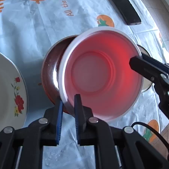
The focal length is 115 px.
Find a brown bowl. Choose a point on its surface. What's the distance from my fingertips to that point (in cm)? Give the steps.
Where the fingertips would meet: at (68, 99), depth ~ 13.1 cm
Brown bowl: at (53, 70), depth ~ 16.7 cm
Ahead = object depth - fingertip depth = 16.7 - 13.1 = 3.6 cm
Right of the fingertips ~ -2.2 cm
Down from the fingertips ~ -3.3 cm
Straight-line distance = sqrt(ahead**2 + right**2 + down**2) = sqrt(3.6**2 + (-2.2)**2 + (-3.3)**2) = 5.4 cm
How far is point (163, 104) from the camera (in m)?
0.075
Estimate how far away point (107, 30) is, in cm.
11.9
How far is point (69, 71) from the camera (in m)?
0.158
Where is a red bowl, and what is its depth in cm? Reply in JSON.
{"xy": [102, 76], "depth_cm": 16.7}
